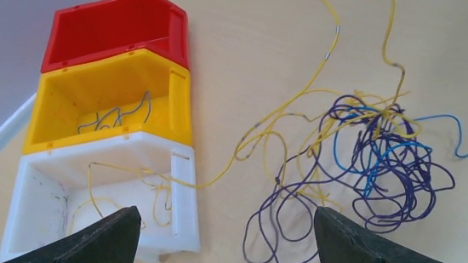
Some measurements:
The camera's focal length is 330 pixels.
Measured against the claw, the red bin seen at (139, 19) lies left.
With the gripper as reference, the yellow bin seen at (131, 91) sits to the left.
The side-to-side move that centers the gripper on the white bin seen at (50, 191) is 21.1 cm to the left.
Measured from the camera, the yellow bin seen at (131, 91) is 44.4 cm away.
